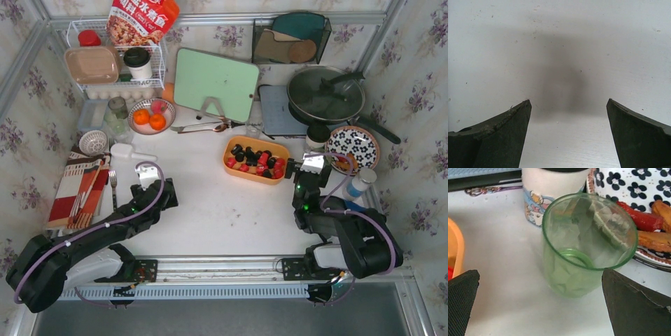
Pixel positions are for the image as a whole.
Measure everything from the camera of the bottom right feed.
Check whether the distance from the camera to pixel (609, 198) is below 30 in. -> Yes
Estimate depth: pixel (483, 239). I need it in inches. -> Roughly 10.7 in.
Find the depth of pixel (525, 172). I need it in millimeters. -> About 231 mm from the camera.
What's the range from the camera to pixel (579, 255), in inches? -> Approximately 10.8 in.
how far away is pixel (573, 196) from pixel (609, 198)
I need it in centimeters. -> approx 9.6 cm
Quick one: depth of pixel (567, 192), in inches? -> 9.4 in, roughly.
